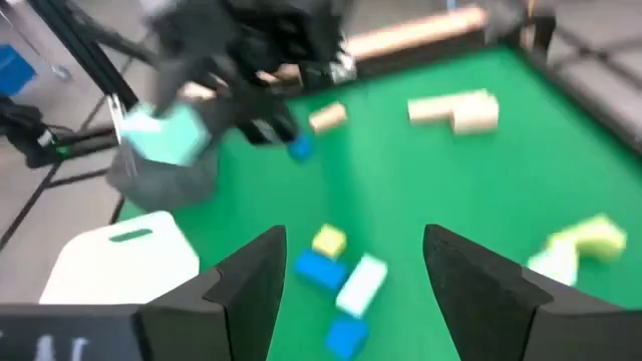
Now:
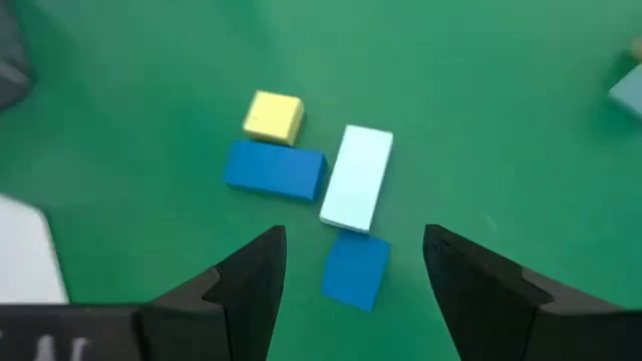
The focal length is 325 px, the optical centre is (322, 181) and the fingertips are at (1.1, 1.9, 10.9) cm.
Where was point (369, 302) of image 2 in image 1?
[348, 354]
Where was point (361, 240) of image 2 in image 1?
[354, 321]
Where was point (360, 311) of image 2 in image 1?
[342, 359]
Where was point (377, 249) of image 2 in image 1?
[361, 328]
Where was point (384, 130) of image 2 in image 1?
[383, 260]
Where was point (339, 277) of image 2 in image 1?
[336, 337]
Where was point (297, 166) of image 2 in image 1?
[332, 270]
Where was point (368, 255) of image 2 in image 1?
[355, 329]
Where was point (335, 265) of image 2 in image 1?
[336, 329]
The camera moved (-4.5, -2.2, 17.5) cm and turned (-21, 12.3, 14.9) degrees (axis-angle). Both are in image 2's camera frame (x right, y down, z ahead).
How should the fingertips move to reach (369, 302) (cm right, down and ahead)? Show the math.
In image 1: (348, 354)
Lens distortion: small
Corrected for the turn = (348, 354) rotated by (21, -12.3, -14.9) degrees = (303, 219)
Parallax in y = 219 − 302 = -83 px
Pixels from centre = 219 − 181 = 38 px
Depth = (focal length × move down − pixels from centre × move ahead) ÷ parallax = (325 × (-2.2) − 38 × 17.5) ÷ (-83) = (-715 − 665) ÷ (-83) = -1380 ÷ (-83) = 16.6 cm
Right of the camera = (x − centre x) × depth ÷ focal length = (369 − 322) × 16.6 ÷ 325 = 2.4 cm
Down from the camera = (y − centre y) × depth ÷ focal length = (302 − 181) × 16.6 ÷ 325 = 6.2 cm
Offset = (right, down, depth) − fingertips = (2.4, 6.2, 16.6) − (1.1, 1.9, 10.9) = (1.3, 4.3, 5.7) cm
Between the fingers? no
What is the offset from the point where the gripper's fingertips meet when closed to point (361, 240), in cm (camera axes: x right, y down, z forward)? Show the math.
In image 1: (354, 321)
Lens distortion: small
Corrected for the turn = (354, 321) rotated by (21, -12.3, -14.9) degrees = (302, 192)
Parallax in x = 302 − 361 = -59 px
Pixels from centre = 302 − 322 = -20 px
Depth = (focal length × move right − pixels from centre × move ahead) ÷ parallax = (325 × (-4.5) − (-20) × 17.5) ÷ (-59) = (-1462.5 − (-350)) ÷ (-59) = -1112.5 ÷ (-59) = 18.9 cm
Right of the camera = (x − centre x) × depth ÷ focal length = (361 − 322) × 18.9 ÷ 325 = 2.3 cm
Down from the camera = (y − centre y) × depth ÷ focal length = (240 − 181) × 18.9 ÷ 325 = 3.4 cm
Offset = (right, down, depth) − fingertips = (2.3, 3.4, 18.9) − (1.1, 1.9, 10.9) = (1.2, 1.5, 8.0) cm
Between the fingers? no
